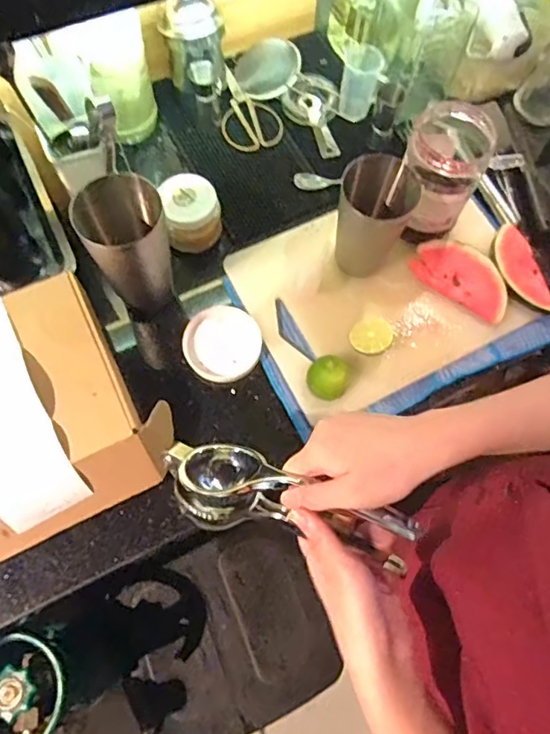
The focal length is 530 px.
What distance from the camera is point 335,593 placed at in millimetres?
364

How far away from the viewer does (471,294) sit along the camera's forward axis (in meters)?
0.654

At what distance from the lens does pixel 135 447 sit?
524 millimetres

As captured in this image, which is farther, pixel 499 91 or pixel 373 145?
pixel 499 91

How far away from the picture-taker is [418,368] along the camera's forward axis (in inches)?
24.95

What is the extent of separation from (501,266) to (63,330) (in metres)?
0.524

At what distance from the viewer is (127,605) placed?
851mm

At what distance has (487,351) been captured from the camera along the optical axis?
640 millimetres

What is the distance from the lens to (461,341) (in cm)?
63.9

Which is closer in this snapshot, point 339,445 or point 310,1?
point 339,445

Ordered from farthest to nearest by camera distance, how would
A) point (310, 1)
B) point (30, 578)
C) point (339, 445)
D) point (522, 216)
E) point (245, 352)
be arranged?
point (310, 1)
point (522, 216)
point (245, 352)
point (30, 578)
point (339, 445)

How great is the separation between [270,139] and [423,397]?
421 mm

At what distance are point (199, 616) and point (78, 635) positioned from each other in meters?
0.186

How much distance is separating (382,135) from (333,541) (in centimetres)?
58.4

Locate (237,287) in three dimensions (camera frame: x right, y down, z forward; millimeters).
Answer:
(-45, -99, 651)

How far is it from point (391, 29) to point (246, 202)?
32.3cm

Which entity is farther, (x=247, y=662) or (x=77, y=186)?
(x=247, y=662)

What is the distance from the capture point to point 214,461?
1.433 ft

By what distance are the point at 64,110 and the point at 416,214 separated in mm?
418

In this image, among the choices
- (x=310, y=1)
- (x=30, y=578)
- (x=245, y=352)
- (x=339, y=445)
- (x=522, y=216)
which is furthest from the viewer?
(x=310, y=1)

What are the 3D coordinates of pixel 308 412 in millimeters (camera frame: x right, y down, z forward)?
(39, 52, 601)

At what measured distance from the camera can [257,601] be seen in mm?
883

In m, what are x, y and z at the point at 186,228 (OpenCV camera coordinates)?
(-0.106, -0.167, 0.634)
